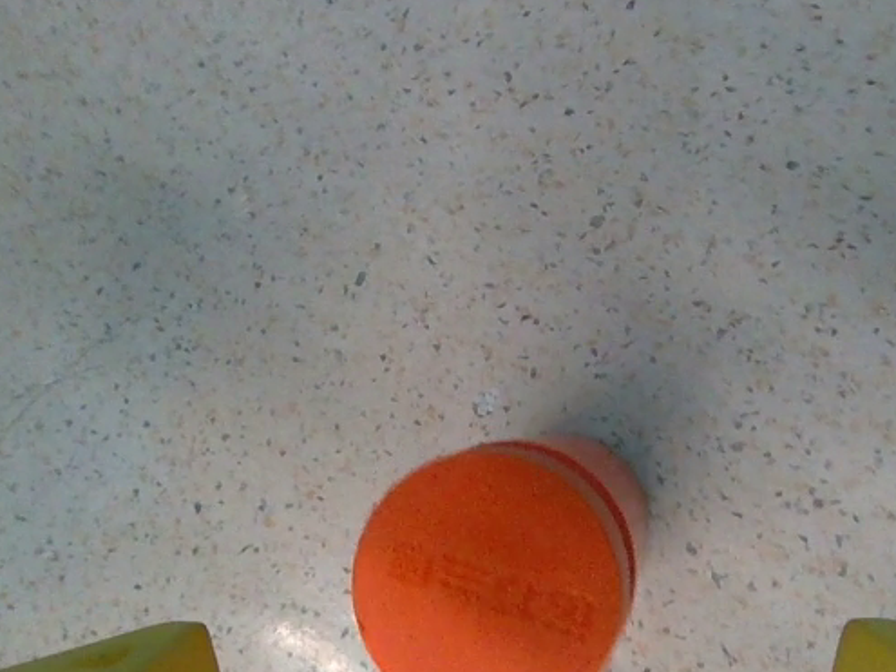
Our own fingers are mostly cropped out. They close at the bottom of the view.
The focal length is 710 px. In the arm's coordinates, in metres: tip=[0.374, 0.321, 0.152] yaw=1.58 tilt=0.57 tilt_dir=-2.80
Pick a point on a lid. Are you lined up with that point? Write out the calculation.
Lid: pixel (493, 589)
Spot straight below the gripper: (559, 606)
Error right in the picture ≈ -0.012 m
Error up in the picture ≈ 0.003 m
Picture right, in the arm's axes = (cos(yaw), sin(yaw)) = (cos(1.58), sin(1.58)) = (-0.009, 1.000)
Picture up, in the arm's axes = (-sin(yaw), cos(yaw)) = (-1.000, -0.009)
Move = error right * picture right + error up * picture up = -0.012 * (-0.009, 1.000) + 0.003 * (-1.000, -0.009) = (-0.003, -0.012) m
Goal = tip + move = (0.374, 0.321) + (-0.003, -0.012) = (0.371, 0.309) m
Length of the move = sqrt((-0.003)^2 + (-0.012)^2) = 0.012 m
Lined up (within 0.02 m)? 0.012 < 0.02, so yes
